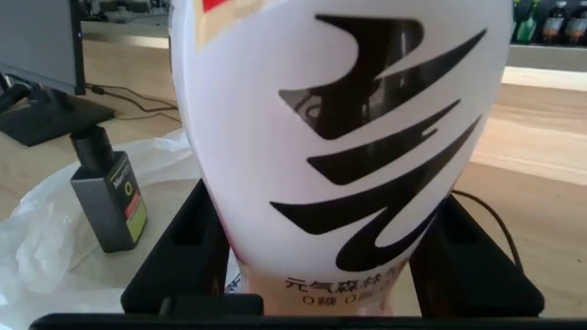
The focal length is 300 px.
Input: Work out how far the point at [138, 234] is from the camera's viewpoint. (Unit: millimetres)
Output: 336 mm.
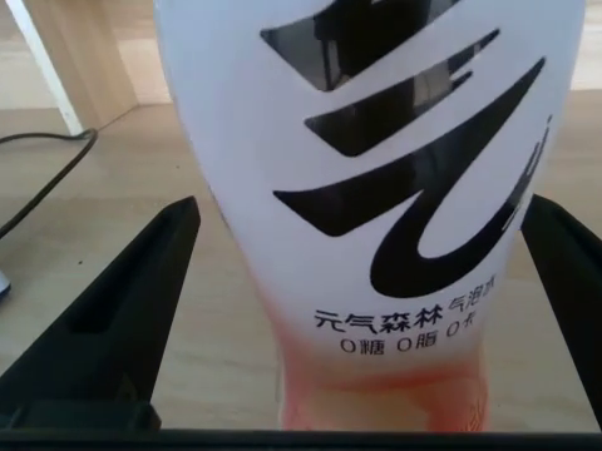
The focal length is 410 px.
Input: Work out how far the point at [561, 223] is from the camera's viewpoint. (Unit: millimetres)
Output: 96 mm.
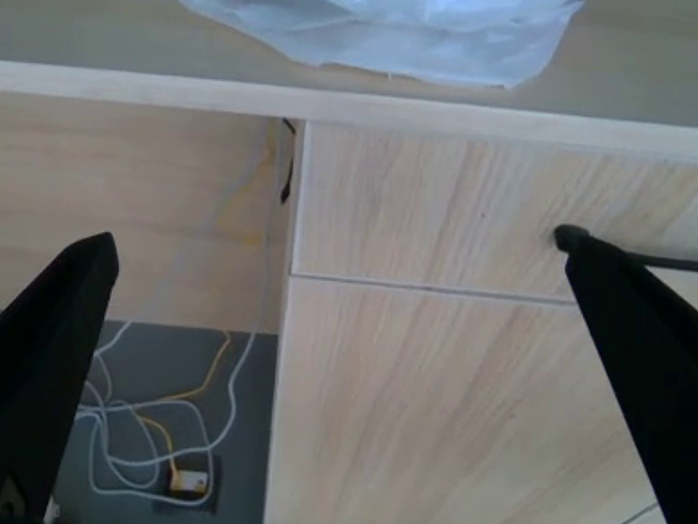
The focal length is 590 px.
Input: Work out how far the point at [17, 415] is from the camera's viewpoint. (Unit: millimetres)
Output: 81 mm.
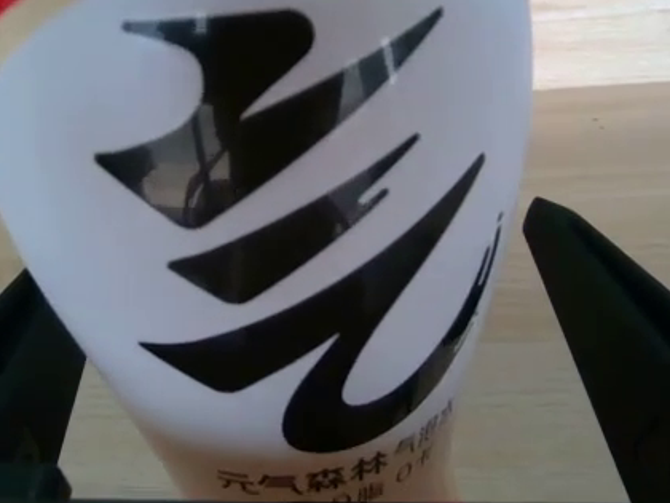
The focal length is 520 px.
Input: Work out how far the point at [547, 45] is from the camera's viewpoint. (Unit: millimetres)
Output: 394 mm.
